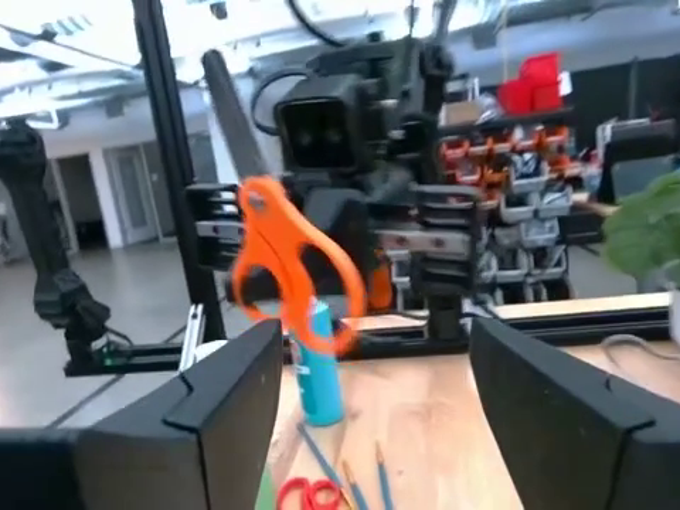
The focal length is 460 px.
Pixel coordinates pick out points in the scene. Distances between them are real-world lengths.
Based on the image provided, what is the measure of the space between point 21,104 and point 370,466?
572.4cm

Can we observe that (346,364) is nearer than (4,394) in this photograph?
Yes

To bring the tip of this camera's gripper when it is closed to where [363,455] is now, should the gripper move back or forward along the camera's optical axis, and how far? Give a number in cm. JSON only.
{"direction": "forward", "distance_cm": 35.3}

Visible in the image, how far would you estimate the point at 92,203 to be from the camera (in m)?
5.047

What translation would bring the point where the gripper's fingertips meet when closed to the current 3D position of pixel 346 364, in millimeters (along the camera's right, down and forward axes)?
(1, 144, 566)

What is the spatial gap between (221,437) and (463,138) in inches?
87.34

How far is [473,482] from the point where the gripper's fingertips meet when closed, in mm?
364

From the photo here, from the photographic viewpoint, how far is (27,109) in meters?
4.717

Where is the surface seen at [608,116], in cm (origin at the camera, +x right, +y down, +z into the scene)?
(238.1, -122.6, 407.3)

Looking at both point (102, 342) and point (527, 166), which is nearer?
point (102, 342)

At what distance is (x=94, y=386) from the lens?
282.3cm

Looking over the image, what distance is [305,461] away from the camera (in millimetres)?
465

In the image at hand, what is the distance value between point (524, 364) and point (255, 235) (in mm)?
133

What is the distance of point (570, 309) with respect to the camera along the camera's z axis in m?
0.738

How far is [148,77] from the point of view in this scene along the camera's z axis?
0.636 metres

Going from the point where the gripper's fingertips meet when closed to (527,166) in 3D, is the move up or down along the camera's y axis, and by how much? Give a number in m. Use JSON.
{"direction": "up", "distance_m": 0.416}

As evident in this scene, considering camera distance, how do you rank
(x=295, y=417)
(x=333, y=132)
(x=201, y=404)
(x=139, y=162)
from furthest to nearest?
1. (x=139, y=162)
2. (x=295, y=417)
3. (x=333, y=132)
4. (x=201, y=404)

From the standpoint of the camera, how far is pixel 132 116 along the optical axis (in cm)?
497.2

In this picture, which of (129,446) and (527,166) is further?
(527,166)

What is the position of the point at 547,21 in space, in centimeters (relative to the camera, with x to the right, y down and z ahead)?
(203.7, -228.9, 449.7)

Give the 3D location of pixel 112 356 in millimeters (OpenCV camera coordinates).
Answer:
(-397, 177, 782)

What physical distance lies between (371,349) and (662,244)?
386mm

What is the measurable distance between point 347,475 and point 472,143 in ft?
6.343

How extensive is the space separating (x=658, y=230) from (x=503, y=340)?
0.527 m

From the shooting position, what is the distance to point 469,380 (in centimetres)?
58.0

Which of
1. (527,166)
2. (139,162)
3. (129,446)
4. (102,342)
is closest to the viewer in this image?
(129,446)

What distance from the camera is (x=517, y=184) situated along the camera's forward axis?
2.073 m
